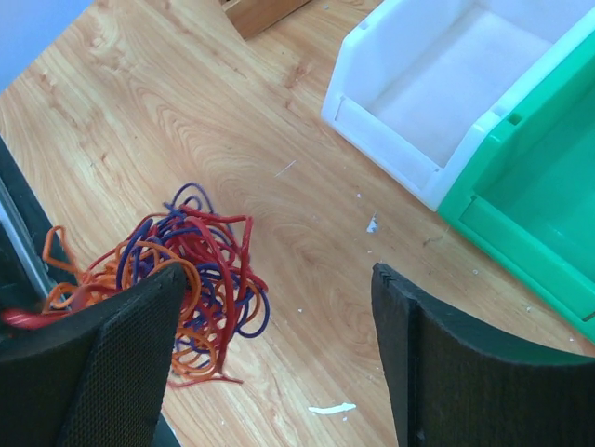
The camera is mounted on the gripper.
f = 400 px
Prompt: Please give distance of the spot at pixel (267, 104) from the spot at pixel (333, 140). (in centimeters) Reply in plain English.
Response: The distance separating the spot at pixel (267, 104) and the spot at pixel (333, 140) is roughly 8.0 centimetres.

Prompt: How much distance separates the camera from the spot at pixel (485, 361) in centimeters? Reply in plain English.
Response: Relative to the camera, the spot at pixel (485, 361) sits at a depth of 6.2 centimetres.

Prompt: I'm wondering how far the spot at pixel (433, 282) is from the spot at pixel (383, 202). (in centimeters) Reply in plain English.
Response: The straight-line distance between the spot at pixel (383, 202) and the spot at pixel (433, 282) is 7.3 centimetres.

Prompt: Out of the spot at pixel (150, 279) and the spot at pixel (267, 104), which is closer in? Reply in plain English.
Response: Between the spot at pixel (150, 279) and the spot at pixel (267, 104), the lens is nearest to the spot at pixel (150, 279).

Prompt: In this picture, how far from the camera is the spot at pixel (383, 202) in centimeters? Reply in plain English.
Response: From where the picture was taken, the spot at pixel (383, 202) is about 31.9 centimetres away.

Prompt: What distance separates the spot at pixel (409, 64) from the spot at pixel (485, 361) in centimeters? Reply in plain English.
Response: The straight-line distance between the spot at pixel (409, 64) and the spot at pixel (485, 361) is 32.4 centimetres.

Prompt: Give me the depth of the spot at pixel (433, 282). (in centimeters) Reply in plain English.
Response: The distance from the camera to the spot at pixel (433, 282) comes out to 29.0 centimetres.

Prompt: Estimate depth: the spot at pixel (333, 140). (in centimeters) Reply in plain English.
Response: The estimated depth of the spot at pixel (333, 140) from the camera is 34.9 centimetres.

